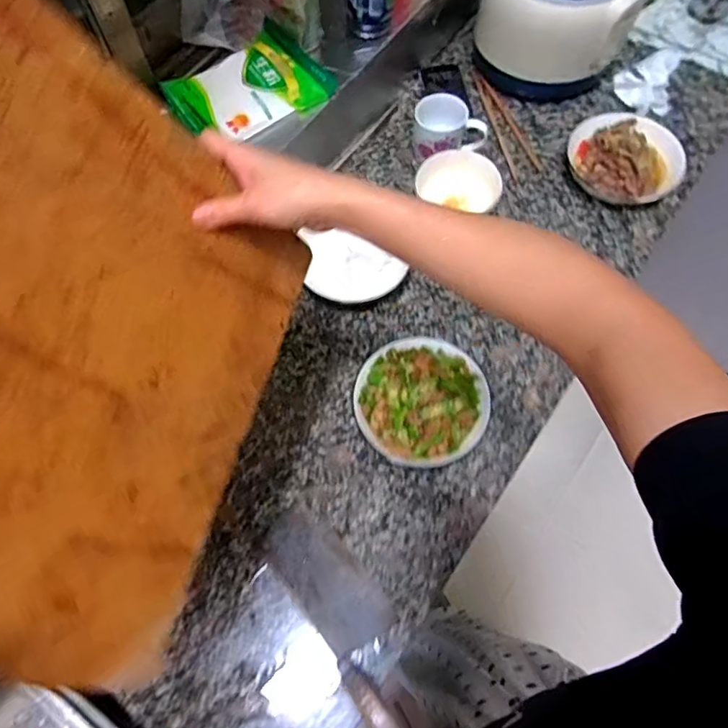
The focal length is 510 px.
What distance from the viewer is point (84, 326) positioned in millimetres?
330

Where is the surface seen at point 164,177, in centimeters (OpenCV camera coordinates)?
(-14.3, -13.2, 36.3)

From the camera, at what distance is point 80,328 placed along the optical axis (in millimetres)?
328

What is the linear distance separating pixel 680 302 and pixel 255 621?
1402 mm

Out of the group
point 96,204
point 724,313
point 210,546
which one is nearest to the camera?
point 96,204

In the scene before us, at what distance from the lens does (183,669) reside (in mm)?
556

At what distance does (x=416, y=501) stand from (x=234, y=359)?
12.93 inches

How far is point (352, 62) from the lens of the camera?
81.2cm

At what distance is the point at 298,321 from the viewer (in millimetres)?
744

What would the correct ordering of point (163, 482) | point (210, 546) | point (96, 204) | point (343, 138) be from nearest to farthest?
point (96, 204) < point (163, 482) < point (210, 546) < point (343, 138)

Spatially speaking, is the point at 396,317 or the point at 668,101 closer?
the point at 396,317

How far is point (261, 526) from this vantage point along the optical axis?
626 millimetres

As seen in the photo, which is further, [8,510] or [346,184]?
[346,184]

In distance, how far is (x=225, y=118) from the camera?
0.701m

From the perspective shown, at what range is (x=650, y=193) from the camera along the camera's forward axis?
0.805 meters

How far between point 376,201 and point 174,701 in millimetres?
565

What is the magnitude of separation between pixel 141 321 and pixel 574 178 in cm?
72.7

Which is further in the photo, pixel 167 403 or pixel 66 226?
pixel 167 403

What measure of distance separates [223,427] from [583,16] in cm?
81.8

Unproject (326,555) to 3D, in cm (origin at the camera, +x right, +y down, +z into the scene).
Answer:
(-4.6, 23.3, 60.9)

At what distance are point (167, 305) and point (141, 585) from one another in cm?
21.2

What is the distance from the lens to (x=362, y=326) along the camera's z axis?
0.742 metres

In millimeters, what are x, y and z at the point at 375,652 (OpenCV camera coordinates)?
(13, 325, 565)
